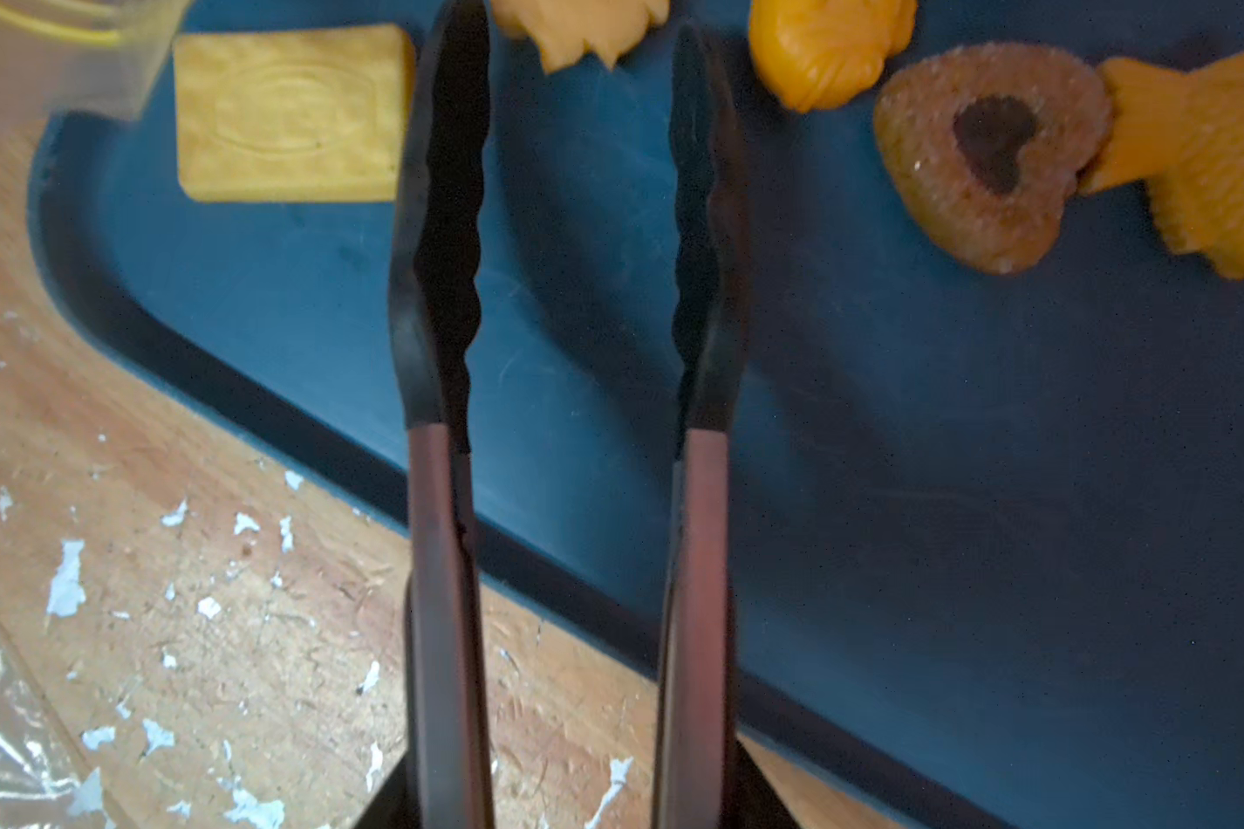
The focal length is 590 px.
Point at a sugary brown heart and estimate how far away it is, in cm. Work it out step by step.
Location: (988, 153)
Edges: (881, 93), (1075, 186)
Span in pixels = √((1075 - 881)² + (186 - 93)²) = 215 px
Real span ≈ 5.0 cm
Distance = focal length · real span / span in pixels = 590 · 5.0 / 215 = 13.7 cm
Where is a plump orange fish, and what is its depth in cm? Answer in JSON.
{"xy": [830, 13], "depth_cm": 12.9}
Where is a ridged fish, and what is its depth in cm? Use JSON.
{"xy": [1242, 190], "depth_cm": 13.2}
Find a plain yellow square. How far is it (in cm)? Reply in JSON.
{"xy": [292, 113], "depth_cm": 13.7}
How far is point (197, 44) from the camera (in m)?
0.137
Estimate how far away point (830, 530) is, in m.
0.151
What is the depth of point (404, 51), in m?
0.137
